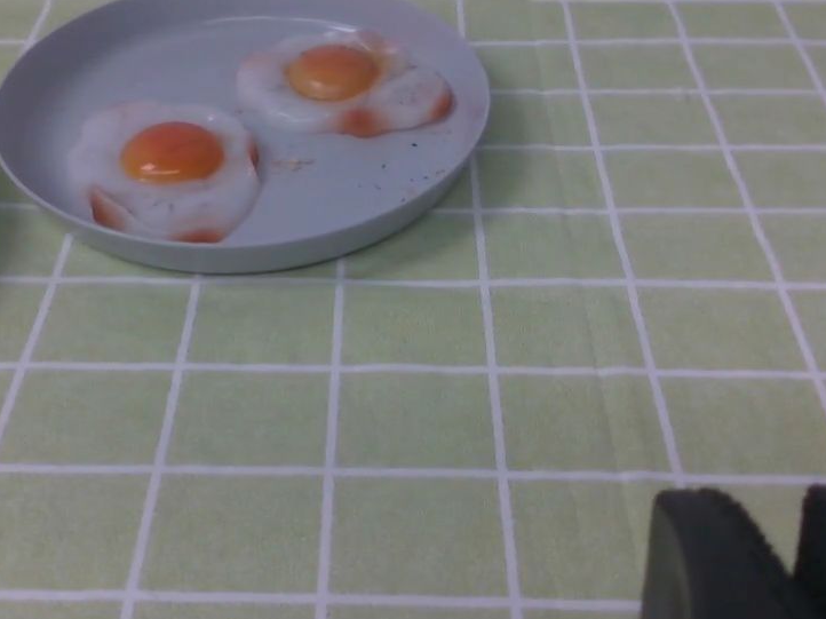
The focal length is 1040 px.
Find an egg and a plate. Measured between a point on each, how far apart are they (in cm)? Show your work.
Egg: pixel (333, 81), depth ≈ 41.1 cm
Plate: pixel (156, 47), depth ≈ 44.8 cm
Gap across the image ≈ 8.0 cm
Depth gap = 44.8 - 41.1 = 3.7 cm
Straight-line distance = sqrt(gap across the image^2 + depth gap^2) = sqrt(8.0^2 + 3.7^2) = 8.8 cm
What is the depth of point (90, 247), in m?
0.357
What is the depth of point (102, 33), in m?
0.440
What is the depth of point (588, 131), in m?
0.405
